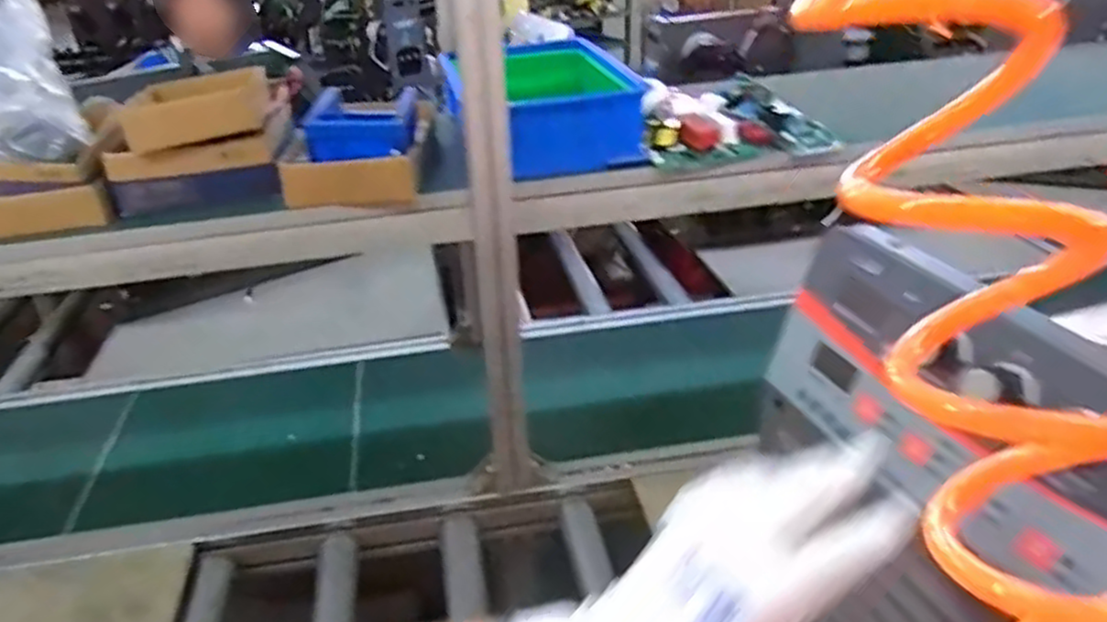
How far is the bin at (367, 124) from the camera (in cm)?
78.2
